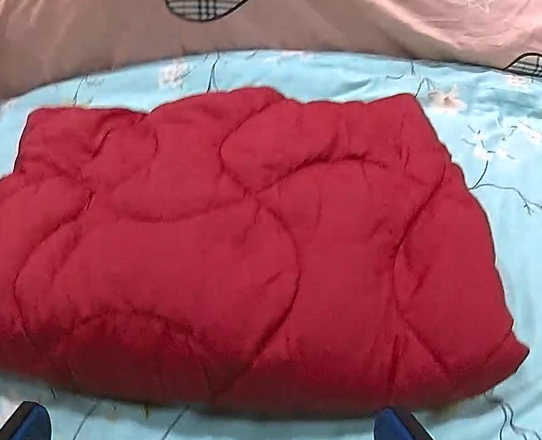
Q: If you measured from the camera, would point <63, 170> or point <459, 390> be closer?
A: point <459, 390>
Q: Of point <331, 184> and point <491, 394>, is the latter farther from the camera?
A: no
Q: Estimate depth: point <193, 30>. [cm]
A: approximately 53.5cm
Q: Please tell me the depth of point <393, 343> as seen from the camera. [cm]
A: approximately 18.3cm
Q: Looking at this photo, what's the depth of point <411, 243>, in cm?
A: approximately 22.0cm
